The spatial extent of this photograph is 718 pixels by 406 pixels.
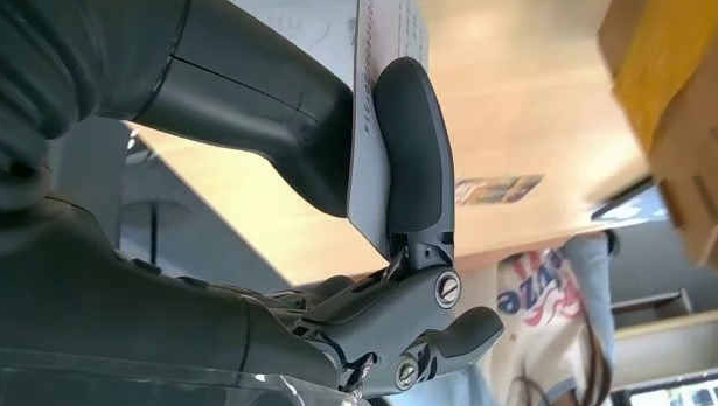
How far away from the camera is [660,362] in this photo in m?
2.409

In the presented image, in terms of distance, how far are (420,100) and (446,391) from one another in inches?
26.20

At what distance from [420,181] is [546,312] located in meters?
0.734

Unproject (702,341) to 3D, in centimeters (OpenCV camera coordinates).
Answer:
(172.8, 69.8, 238.3)

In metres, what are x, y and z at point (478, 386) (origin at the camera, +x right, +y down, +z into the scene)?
(0.174, 0.268, 0.720)

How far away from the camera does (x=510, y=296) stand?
76.5cm

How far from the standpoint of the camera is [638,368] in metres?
2.427

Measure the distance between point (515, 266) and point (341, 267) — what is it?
341 millimetres

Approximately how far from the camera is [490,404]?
2.365ft

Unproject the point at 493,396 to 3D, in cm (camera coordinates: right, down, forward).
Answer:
(19.8, 28.4, 72.5)

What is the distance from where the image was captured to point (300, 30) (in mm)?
193

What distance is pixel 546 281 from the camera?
2.622 ft

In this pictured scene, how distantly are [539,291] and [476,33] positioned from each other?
62.6 centimetres

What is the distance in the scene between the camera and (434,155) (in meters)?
0.126

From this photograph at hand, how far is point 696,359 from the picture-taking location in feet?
7.787

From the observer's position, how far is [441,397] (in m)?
0.710

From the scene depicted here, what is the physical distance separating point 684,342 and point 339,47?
2856 mm
